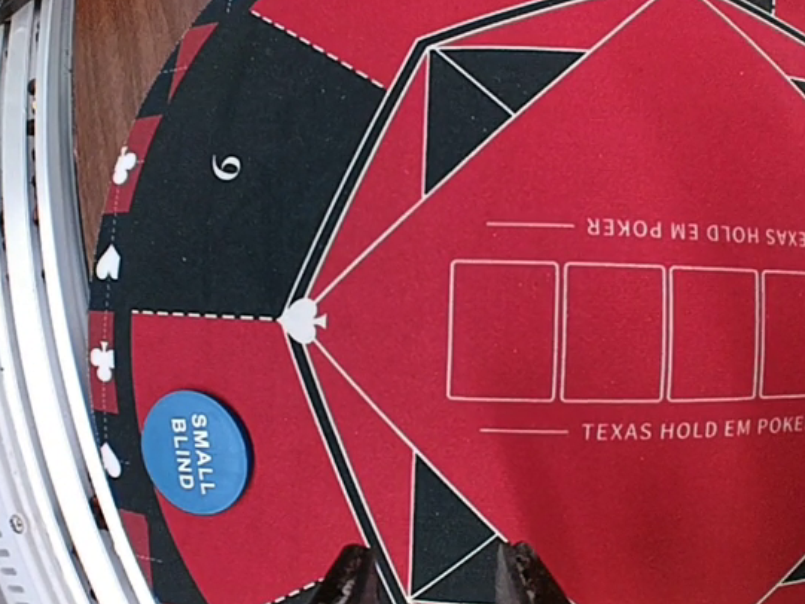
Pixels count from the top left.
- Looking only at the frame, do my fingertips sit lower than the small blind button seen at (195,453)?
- yes
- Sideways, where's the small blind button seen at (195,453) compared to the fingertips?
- left by 3.5in
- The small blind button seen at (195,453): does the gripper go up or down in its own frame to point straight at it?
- down
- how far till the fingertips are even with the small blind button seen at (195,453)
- 2.7in
